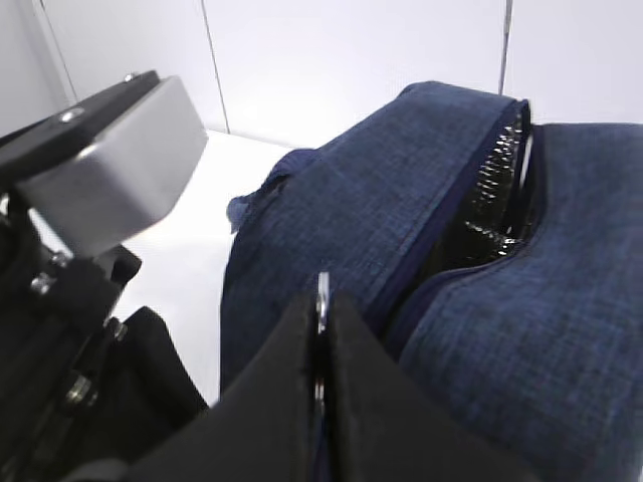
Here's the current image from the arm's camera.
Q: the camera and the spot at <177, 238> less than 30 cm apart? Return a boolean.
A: false
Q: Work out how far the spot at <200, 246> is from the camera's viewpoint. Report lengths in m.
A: approx. 0.504 m
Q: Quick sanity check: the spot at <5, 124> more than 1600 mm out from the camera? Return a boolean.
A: false
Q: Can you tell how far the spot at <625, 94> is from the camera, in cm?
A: approx. 42.2 cm
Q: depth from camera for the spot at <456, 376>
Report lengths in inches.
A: approx. 4.9 in
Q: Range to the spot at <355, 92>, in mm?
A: approx. 581 mm
